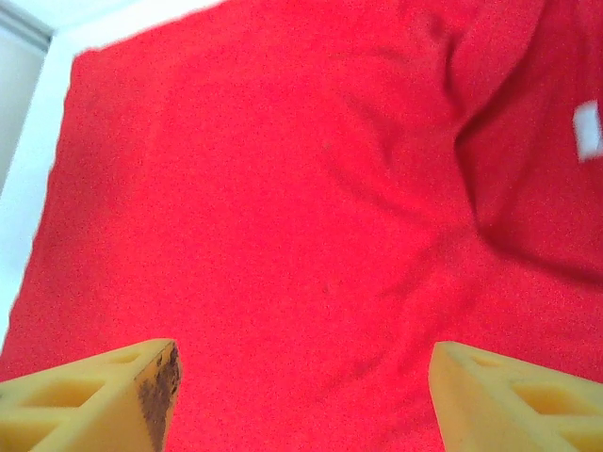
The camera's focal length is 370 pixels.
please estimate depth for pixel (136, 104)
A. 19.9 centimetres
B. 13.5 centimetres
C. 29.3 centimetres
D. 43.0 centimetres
D. 43.0 centimetres
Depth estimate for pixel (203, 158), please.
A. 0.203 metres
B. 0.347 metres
B. 0.347 metres
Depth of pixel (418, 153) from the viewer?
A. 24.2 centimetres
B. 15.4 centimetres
A. 24.2 centimetres
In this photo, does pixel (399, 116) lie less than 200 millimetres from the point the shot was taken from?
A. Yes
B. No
B. No
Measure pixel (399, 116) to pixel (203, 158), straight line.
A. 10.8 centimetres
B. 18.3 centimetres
B. 18.3 centimetres
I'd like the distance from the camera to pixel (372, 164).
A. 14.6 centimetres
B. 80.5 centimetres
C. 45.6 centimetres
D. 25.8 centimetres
D. 25.8 centimetres
